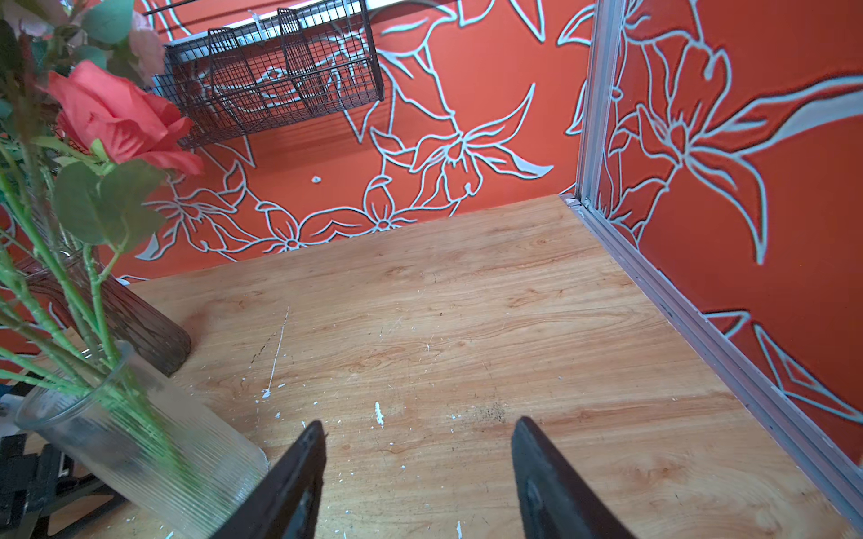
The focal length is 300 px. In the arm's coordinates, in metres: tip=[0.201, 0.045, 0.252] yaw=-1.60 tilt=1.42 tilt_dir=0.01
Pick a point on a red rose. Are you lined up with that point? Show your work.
Red rose: at (117, 116)
Where the gripper would land if lowered straight down: below the picture
Error right in the picture ≈ -0.187 m
Error up in the picture ≈ 0.177 m
Picture right, in the arm's axes = (cos(yaw), sin(yaw)) = (cos(-1.60), sin(-1.60)) = (-0.029, -1.000)
Picture up, in the arm's axes = (-sin(yaw), cos(yaw)) = (1.000, -0.029)
Move = error right × picture right + error up × picture up = -0.187 × (-0.029, -1.000) + 0.177 × (1.000, -0.029) = (0.182, 0.182) m
Goal = tip + move = (0.201, 0.045) + (0.182, 0.182) = (0.383, 0.227) m
Distance to move = √(0.182² + 0.182²) = 0.257 m
Lined up (within 0.02 m)? 0.257 ≥ 0.02, so no
